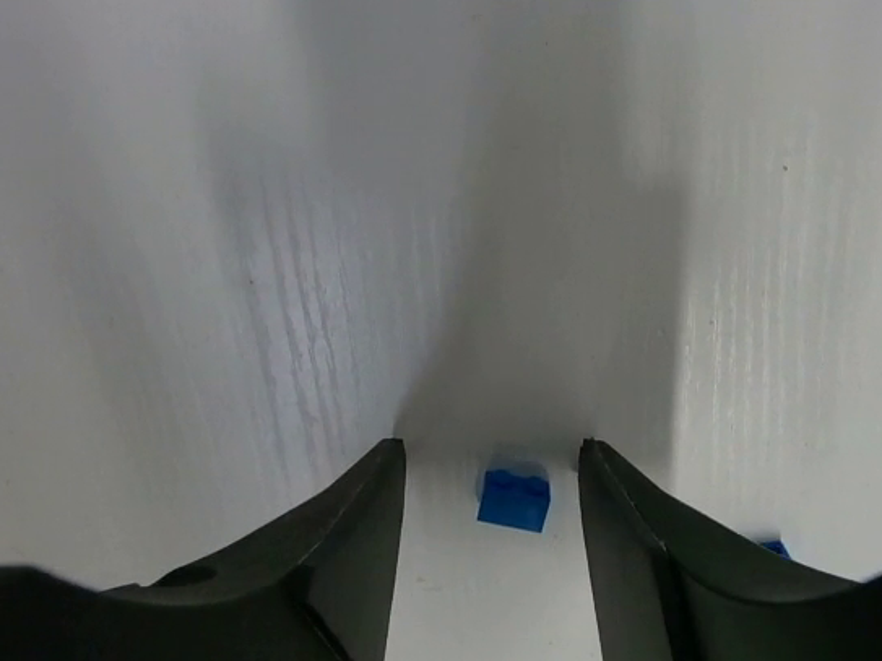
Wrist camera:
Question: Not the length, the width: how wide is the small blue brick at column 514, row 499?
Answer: 16 millimetres.

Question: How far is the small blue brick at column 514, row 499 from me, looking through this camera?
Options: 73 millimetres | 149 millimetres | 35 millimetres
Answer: 149 millimetres

